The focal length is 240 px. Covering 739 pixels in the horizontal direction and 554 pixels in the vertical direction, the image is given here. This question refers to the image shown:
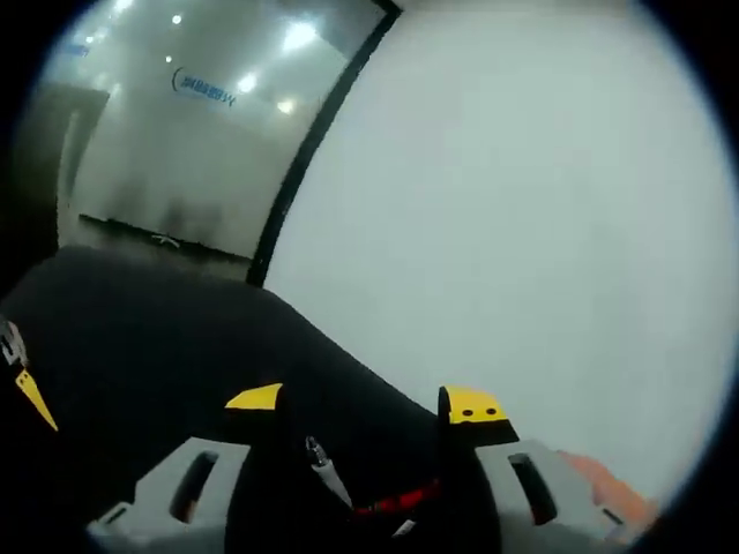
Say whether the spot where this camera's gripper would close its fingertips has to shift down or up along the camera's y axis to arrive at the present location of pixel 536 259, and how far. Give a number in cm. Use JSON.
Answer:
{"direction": "up", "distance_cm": 8.2}

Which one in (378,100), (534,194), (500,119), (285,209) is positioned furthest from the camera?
(285,209)

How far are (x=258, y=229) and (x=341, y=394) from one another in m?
0.640

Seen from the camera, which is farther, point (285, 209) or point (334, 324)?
point (285, 209)

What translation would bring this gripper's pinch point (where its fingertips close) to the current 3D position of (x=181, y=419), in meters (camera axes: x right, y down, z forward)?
(-0.189, 0.083, 0.026)

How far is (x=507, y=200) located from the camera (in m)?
0.366

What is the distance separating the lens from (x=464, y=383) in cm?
35.8

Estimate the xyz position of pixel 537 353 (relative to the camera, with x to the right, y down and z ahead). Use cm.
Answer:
(26.3, 12.0, 29.6)

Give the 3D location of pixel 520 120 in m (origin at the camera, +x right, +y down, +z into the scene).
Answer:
(0.318, -0.322, 0.356)

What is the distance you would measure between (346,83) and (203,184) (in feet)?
2.157

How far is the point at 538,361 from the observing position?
292 millimetres

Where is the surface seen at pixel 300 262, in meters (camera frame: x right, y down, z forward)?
(-0.188, -0.038, 0.680)

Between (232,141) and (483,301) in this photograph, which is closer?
(483,301)

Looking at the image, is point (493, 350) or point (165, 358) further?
point (493, 350)

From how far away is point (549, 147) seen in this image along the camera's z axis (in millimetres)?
318

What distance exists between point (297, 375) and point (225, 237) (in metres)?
0.570

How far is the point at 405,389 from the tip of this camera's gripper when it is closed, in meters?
0.338

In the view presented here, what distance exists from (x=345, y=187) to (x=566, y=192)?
1.726 feet

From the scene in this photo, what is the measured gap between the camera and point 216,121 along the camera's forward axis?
52.4cm

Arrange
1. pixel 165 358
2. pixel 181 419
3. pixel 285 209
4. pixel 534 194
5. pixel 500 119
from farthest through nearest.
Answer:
pixel 285 209
pixel 500 119
pixel 534 194
pixel 165 358
pixel 181 419

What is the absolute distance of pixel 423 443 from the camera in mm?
274

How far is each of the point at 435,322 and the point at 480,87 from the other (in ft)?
1.876

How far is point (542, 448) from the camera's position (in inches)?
1.77

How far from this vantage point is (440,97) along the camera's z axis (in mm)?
489

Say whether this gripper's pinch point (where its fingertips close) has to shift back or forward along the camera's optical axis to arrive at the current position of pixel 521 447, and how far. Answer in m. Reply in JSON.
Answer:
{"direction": "back", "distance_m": 0.079}

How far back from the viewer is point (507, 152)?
14.67 inches

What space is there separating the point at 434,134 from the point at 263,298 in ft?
2.009
